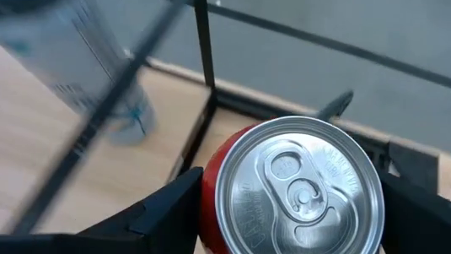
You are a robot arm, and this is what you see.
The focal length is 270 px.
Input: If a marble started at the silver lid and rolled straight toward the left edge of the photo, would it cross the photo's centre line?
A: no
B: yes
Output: B
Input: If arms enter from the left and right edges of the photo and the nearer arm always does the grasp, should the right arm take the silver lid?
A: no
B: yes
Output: B
